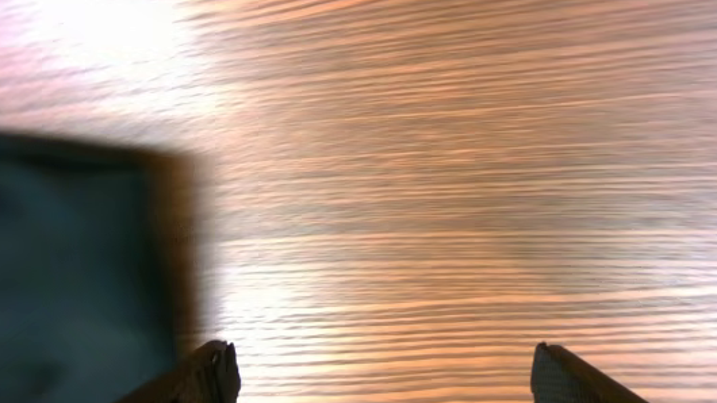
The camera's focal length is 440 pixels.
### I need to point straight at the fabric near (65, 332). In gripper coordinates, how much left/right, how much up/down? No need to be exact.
left by 16 centimeters, down by 8 centimeters

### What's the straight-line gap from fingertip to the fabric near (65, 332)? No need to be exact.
about 21 centimeters

